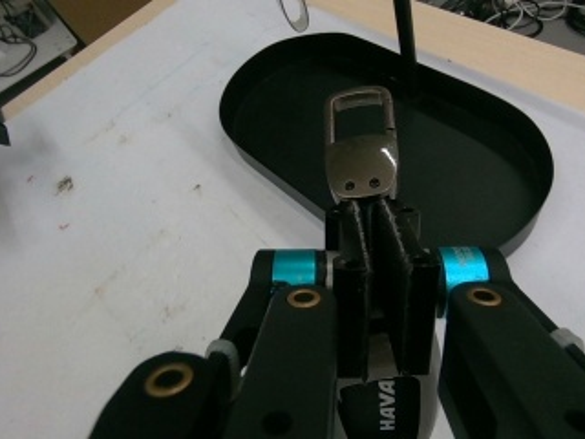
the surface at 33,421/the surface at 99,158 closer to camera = The surface at 33,421.
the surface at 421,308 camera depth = 7.9 cm.
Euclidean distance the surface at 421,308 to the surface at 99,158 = 42.6 cm.
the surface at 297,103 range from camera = 38.6 cm.
